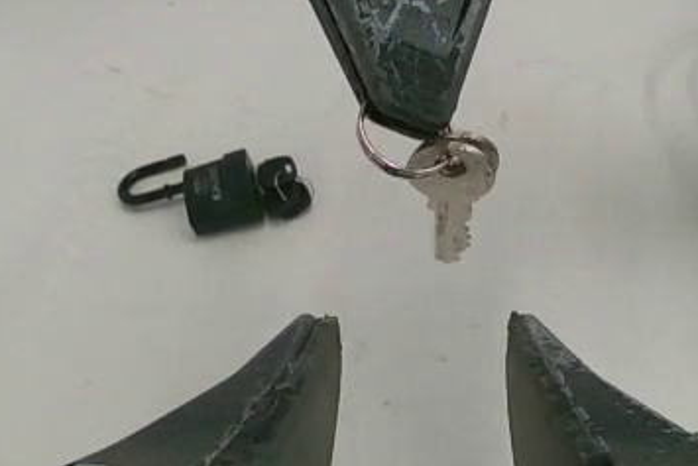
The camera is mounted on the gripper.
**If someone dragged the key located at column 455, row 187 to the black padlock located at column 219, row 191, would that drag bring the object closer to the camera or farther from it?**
Farther.

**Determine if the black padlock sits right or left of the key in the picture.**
Left.

